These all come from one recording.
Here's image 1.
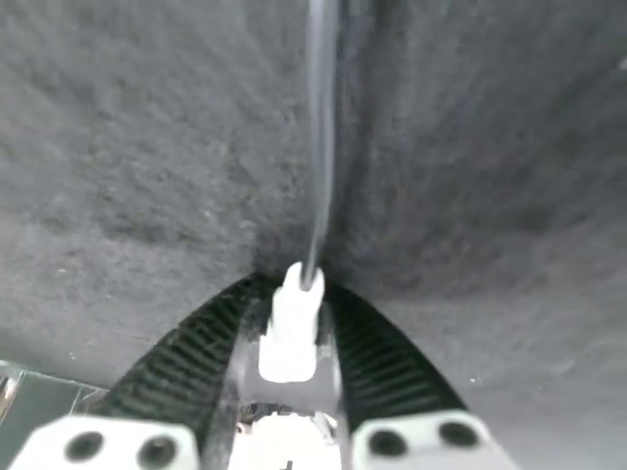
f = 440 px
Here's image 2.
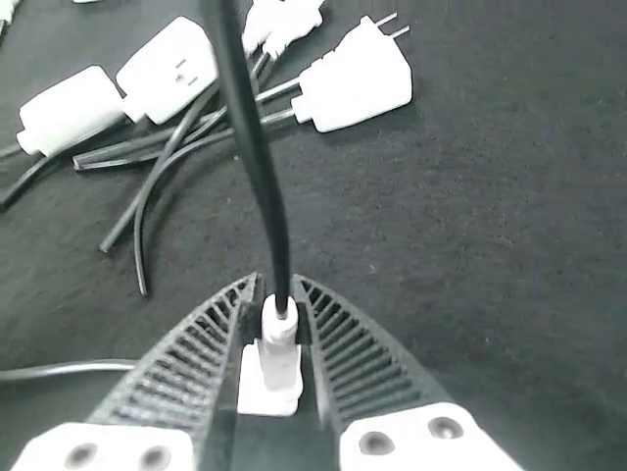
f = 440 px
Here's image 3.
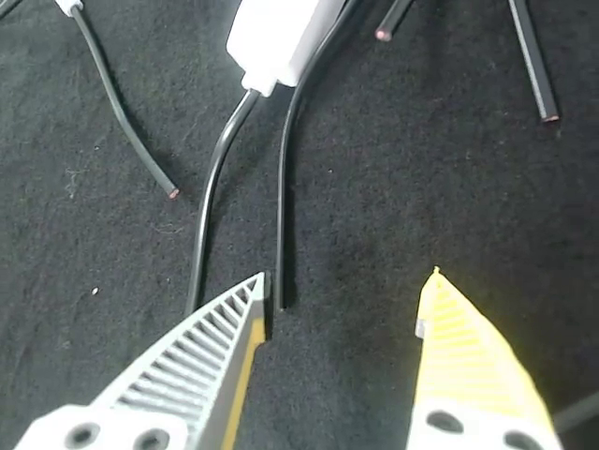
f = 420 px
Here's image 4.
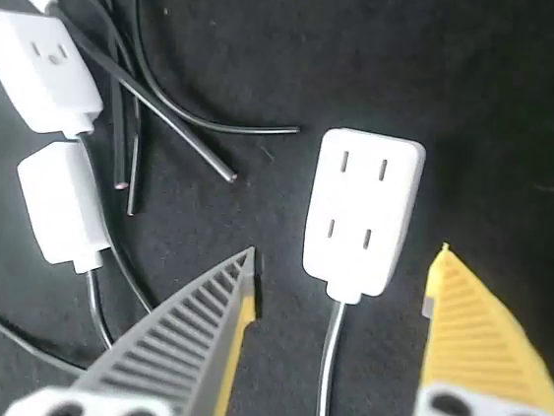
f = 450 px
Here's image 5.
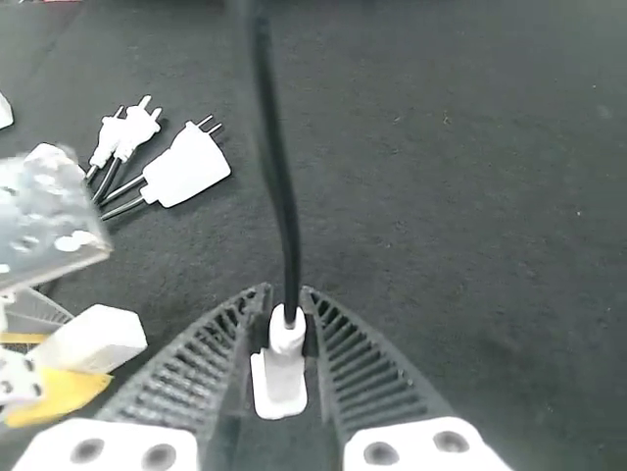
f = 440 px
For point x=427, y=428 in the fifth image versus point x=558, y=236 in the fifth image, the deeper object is point x=558, y=236 in the fifth image.
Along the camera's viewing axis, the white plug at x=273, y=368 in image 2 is 13 cm out.
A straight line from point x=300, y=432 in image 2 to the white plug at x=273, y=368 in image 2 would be 4 cm long.
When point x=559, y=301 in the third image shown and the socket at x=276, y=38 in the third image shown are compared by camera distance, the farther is the socket at x=276, y=38 in the third image shown.
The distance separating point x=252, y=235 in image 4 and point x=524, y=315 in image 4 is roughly 9 cm.
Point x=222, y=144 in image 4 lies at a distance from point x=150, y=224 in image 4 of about 5 cm.
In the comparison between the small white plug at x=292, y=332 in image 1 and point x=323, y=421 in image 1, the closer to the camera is the small white plug at x=292, y=332 in image 1.
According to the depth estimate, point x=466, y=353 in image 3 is 9 cm from the camera.
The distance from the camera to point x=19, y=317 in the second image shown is 20 cm.
